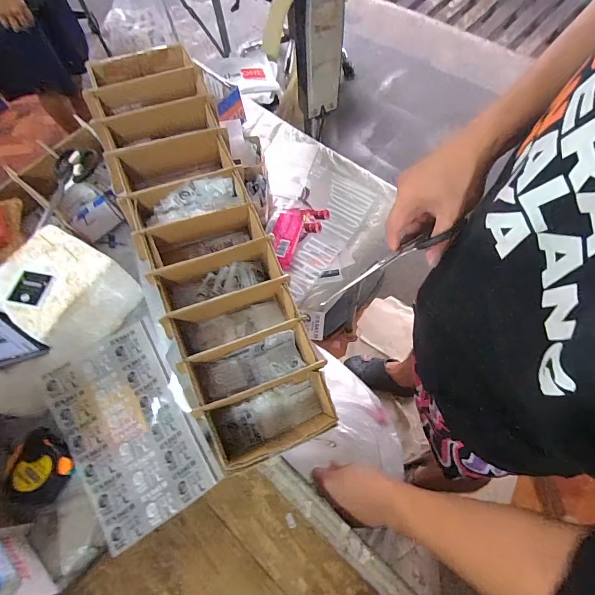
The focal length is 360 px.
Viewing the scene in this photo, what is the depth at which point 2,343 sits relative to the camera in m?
0.43

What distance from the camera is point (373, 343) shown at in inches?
53.39

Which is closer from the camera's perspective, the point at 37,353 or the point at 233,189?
the point at 37,353

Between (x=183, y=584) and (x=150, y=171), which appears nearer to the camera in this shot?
(x=183, y=584)

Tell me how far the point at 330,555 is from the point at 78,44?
1.88 m

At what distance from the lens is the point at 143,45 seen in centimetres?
194.8

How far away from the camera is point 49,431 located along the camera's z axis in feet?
1.59

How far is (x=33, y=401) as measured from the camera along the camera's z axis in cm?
46.9

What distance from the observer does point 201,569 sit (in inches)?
17.47

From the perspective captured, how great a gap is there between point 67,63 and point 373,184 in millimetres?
1464

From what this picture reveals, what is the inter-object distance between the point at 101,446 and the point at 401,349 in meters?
1.07

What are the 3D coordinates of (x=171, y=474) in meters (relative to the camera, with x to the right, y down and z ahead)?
(-0.161, 0.227, 0.457)

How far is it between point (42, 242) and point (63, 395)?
215 millimetres

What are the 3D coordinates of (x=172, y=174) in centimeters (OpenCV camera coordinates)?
(-20.8, -20.4, 59.4)

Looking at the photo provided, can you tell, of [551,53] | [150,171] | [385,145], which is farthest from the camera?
[385,145]

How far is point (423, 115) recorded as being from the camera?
191.9cm

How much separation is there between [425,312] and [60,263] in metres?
0.50

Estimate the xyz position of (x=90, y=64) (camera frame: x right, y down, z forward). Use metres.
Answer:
(-0.321, -0.361, 0.553)

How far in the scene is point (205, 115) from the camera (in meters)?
0.57

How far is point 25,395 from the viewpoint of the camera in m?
0.46

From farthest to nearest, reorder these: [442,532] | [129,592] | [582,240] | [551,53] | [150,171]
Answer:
[150,171] > [129,592] > [442,532] > [551,53] > [582,240]

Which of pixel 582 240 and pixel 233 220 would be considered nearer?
pixel 582 240

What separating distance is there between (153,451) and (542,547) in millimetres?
433
